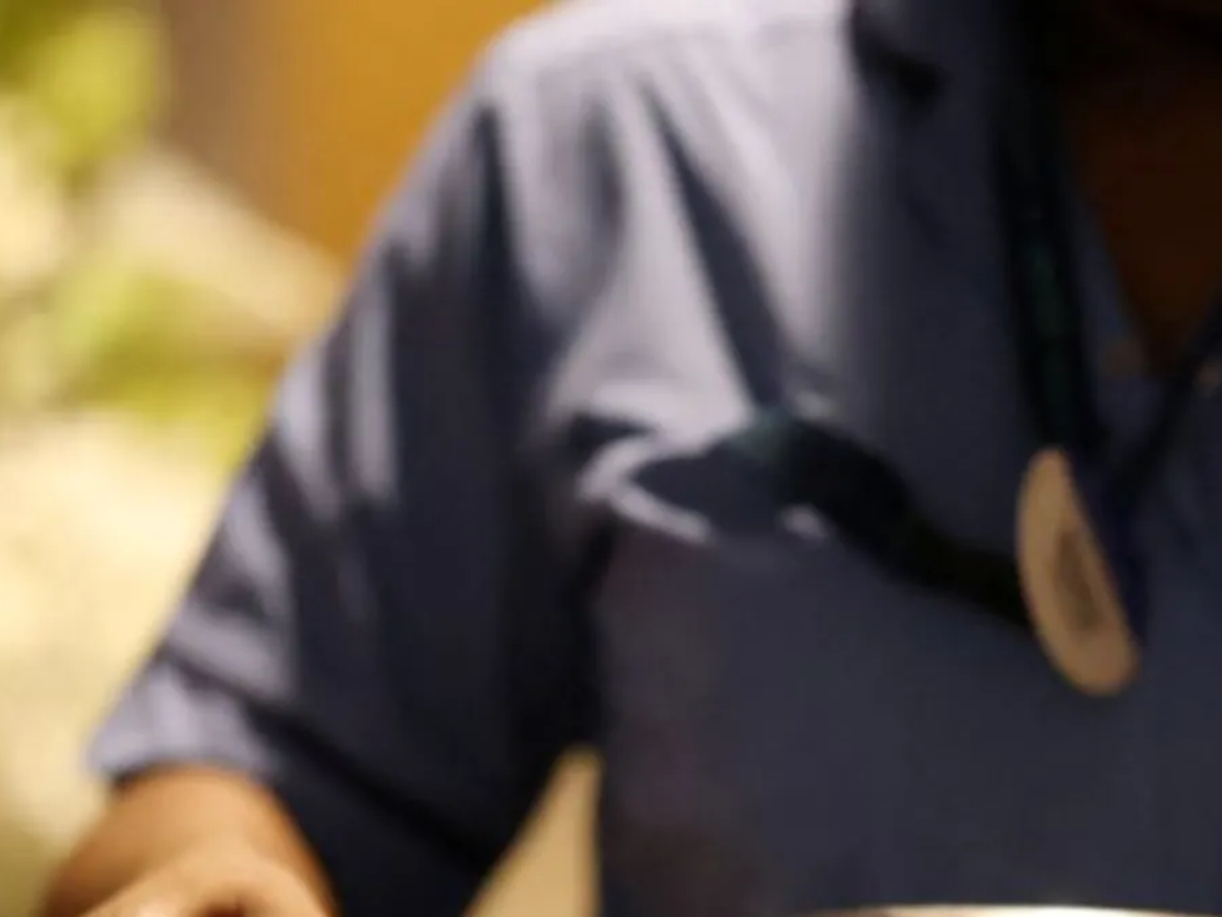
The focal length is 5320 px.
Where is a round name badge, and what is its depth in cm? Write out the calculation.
Location: (1071, 580)
Opposite edges: (1038, 453), (1106, 695)
Size in the image = sqrt((1106 - 1038)**2 + (695 - 453)**2) = 251 px
True size ~ 7.7 cm
Distance = focal length * true size / size in the image = 5320 * 7.7 / 251 = 163.2 cm
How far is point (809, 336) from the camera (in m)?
1.670
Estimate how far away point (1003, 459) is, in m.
1.664
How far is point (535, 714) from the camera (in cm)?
174.6
